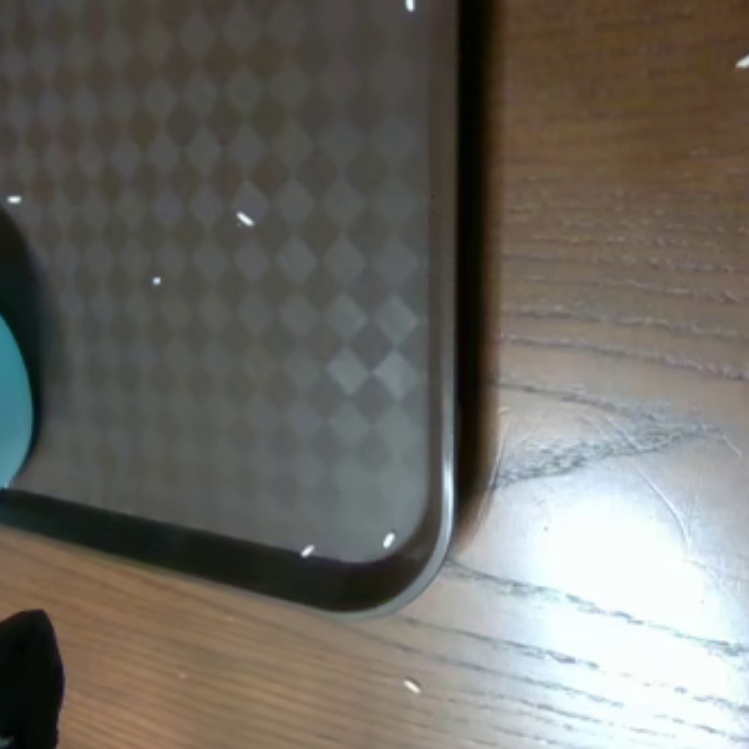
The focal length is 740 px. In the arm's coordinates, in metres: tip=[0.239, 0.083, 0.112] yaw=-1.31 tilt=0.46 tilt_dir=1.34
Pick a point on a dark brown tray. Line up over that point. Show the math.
Dark brown tray: at (170, 165)
Where the gripper would land: (624, 438)
Gap right in the image: about -0.157 m
Gap up in the image: about 0.080 m
Image right, in the arm's axes = (cos(yaw), sin(yaw)) = (cos(-1.31), sin(-1.31)) = (0.258, -0.966)
Image up, in the arm's axes = (-sin(yaw), cos(yaw)) = (0.966, 0.258)
Move = gap right * image right + gap up * image up = -0.157 * (0.258, -0.966) + 0.080 * (0.966, 0.258) = (0.037, 0.172) m
Target = tip + move = (0.239, 0.083) + (0.037, 0.172) = (0.276, 0.255) m
Length of the move = sqrt(0.037^2 + 0.172^2) = 0.176 m
Lined up before the move (within 0.02 m)? 0.176 >= 0.02, so no
